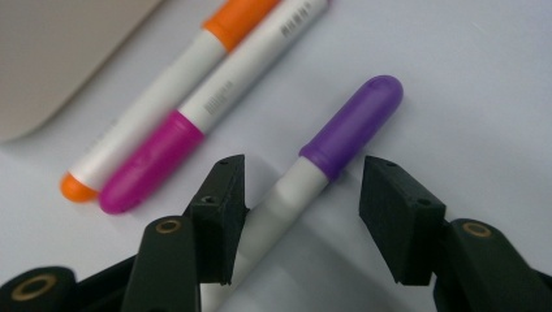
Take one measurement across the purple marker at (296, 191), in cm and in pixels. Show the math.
True size: about 1.4 cm
Edges: (281, 177), (309, 203)
Size in the image = sqrt((309 - 281)^2 + (203 - 177)^2) = 38 px
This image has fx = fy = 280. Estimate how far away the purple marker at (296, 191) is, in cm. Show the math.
Distance from the camera = focal length * true size / size in the image = 280 * 1.4 / 38 = 10.3 cm
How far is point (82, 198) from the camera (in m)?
0.113
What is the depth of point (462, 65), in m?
0.123
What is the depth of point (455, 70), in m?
0.122
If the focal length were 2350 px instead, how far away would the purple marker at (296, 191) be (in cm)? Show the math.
Distance from the camera = focal length * true size / size in the image = 2350 * 1.4 / 38 = 86.6 cm
